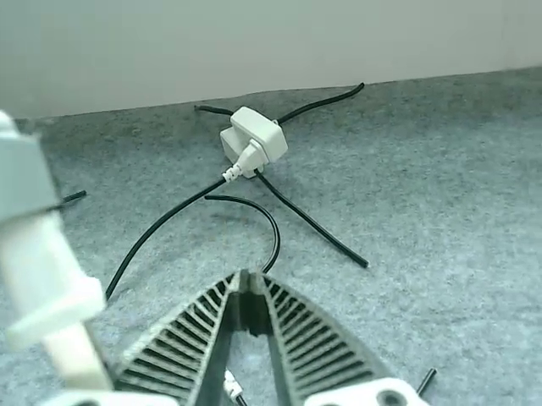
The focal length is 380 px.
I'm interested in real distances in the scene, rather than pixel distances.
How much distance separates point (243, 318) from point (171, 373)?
0.108ft

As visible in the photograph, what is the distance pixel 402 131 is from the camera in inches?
15.10

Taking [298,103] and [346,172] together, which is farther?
[298,103]

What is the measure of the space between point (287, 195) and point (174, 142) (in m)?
0.17

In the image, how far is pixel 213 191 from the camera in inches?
13.90

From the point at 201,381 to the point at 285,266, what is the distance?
202 mm

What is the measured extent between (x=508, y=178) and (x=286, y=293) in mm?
283

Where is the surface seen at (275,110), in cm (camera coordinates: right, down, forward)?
(-0.6, -10.9, 44.6)

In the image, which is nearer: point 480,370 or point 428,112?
point 480,370

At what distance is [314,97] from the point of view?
1.491 feet

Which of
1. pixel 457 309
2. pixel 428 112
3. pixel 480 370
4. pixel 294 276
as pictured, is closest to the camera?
pixel 480 370

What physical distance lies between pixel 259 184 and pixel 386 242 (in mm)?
128

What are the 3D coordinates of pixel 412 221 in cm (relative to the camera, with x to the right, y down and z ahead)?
(10.1, 1.4, 29.4)

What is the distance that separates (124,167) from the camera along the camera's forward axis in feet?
1.31

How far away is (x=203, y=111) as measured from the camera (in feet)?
1.54

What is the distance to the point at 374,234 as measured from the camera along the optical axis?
0.29 metres

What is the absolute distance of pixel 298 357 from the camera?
8.4 cm

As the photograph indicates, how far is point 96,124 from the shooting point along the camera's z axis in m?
0.48

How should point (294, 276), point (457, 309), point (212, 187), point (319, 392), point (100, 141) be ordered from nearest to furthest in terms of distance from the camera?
1. point (319, 392)
2. point (457, 309)
3. point (294, 276)
4. point (212, 187)
5. point (100, 141)

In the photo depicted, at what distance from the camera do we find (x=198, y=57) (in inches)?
17.32

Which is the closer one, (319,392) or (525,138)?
(319,392)

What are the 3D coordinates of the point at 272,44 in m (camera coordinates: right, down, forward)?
(-0.010, -0.178, 0.429)

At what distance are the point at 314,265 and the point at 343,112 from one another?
0.21 m
